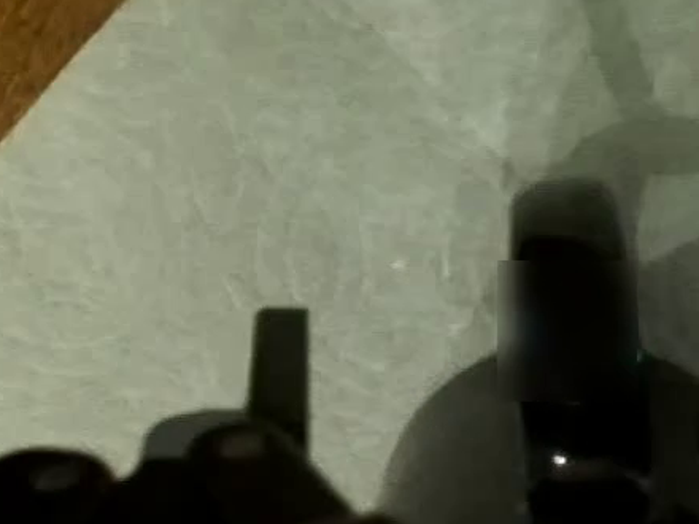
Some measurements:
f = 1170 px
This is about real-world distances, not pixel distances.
What's the spatial distance between point (137, 370) and point (210, 38)?
About 7.1 cm

Does point (636, 24) appear deeper in the image than point (289, 356)? Answer yes or no.
Yes

Find the distance between point (72, 299) and the camera.
About 24.1 cm

